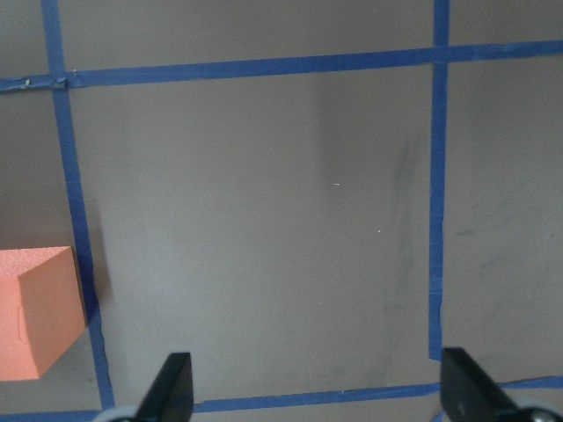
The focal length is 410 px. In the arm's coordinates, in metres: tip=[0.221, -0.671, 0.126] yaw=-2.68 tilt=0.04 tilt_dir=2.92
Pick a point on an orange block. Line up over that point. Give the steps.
Orange block: at (41, 314)
Going straight down, the gripper lands at: (296, 272)
Gap right in the image ~ -0.156 m
Gap up in the image ~ -0.011 m
Image right, in the arm's axes = (cos(yaw), sin(yaw)) = (cos(-2.68), sin(-2.68)) = (-0.895, -0.445)
Image up, in the arm's axes = (-sin(yaw), cos(yaw)) = (0.445, -0.895)
Move = gap right * image right + gap up * image up = -0.156 * (-0.895, -0.445) + (-0.011) * (0.445, -0.895) = (0.135, 0.079) m
Target = tip + move = (0.221, -0.671) + (0.135, 0.079) = (0.356, -0.592) m
Length of the move = sqrt(0.135**2 + 0.079**2) = 0.156 m
Lined up before the move (within 0.02 m)? 0.156 >= 0.02, so no
